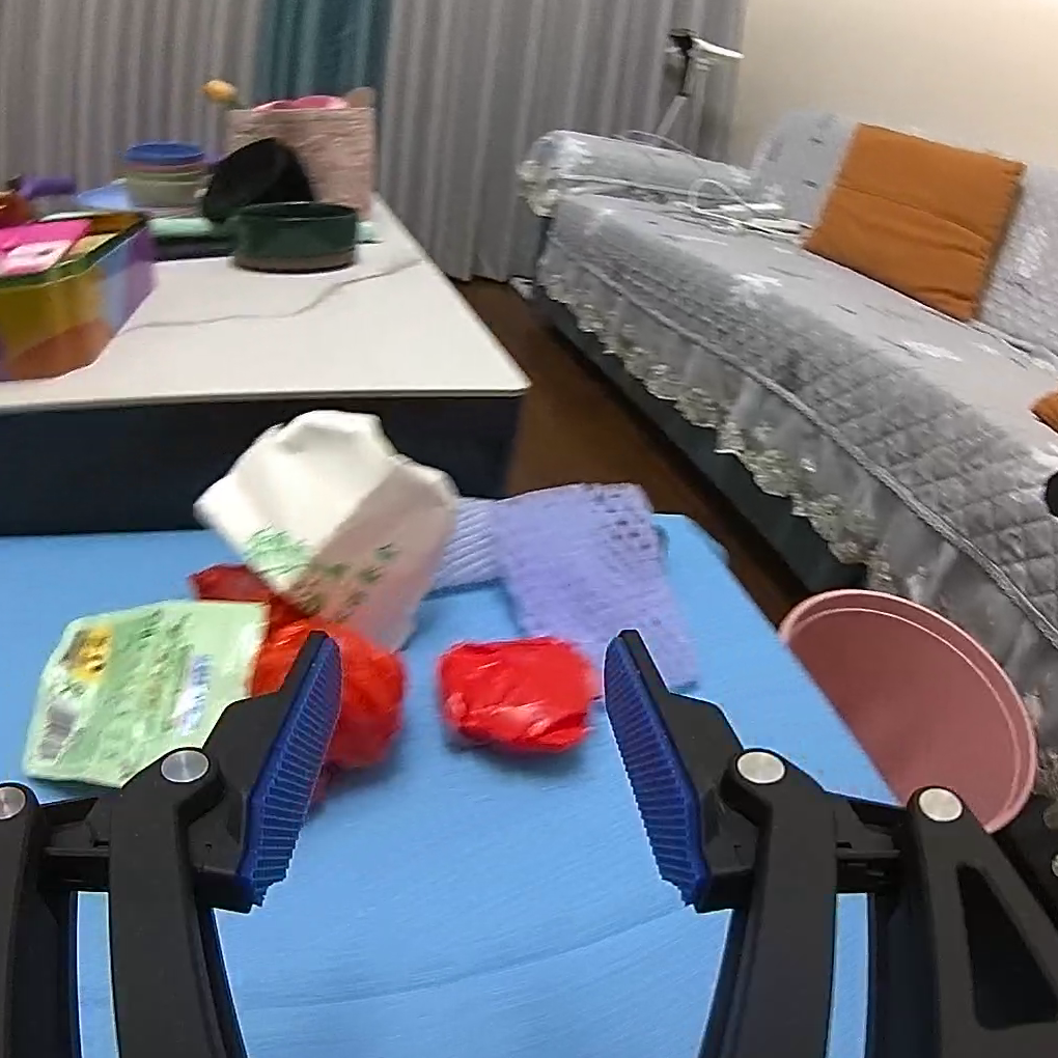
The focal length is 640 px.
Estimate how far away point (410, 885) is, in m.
0.223
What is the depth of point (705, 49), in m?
1.709
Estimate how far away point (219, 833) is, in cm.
6.6
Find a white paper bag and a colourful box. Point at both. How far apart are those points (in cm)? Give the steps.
White paper bag: at (339, 521), depth ≈ 29.5 cm
Colourful box: at (28, 301), depth ≈ 32.3 cm
Gap across the image ≈ 25.9 cm
Depth gap = 32.3 - 29.5 = 2.8 cm
Total distance = √(gap across the image² + depth gap²) = √(25.9² + 2.8²) = 26.1 cm
